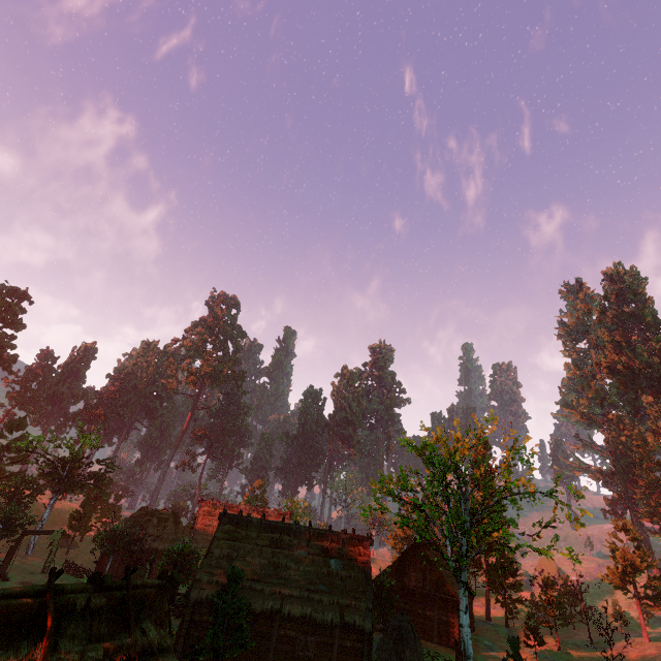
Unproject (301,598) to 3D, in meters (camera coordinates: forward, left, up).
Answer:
(22.42, 2.00, -18.18)

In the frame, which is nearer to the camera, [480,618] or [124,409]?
[480,618]

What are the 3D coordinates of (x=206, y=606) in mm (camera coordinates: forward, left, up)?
(21891, 8243, -18299)

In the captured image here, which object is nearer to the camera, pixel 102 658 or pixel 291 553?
pixel 102 658

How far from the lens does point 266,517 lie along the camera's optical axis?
45344mm

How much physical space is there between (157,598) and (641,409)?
9217 centimetres

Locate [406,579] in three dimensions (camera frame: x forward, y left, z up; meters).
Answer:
(33.84, -7.77, -25.54)

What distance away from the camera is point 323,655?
21.1 m

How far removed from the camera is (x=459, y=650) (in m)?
26.5

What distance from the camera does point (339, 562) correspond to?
81.7ft

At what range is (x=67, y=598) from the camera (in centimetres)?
848

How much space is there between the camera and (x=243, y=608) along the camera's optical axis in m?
20.4

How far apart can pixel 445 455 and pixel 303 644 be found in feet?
49.8

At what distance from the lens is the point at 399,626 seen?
74.6 ft

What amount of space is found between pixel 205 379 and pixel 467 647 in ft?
209

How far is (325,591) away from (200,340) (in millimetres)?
64252

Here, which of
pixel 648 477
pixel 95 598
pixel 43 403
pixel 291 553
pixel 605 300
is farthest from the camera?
pixel 605 300

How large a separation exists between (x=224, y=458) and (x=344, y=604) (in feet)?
199

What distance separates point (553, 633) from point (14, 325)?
94907mm

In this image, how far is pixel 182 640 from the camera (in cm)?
2080

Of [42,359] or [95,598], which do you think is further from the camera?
[42,359]

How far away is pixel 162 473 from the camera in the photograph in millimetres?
70000

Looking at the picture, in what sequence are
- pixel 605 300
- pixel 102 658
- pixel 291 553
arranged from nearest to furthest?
1. pixel 102 658
2. pixel 291 553
3. pixel 605 300
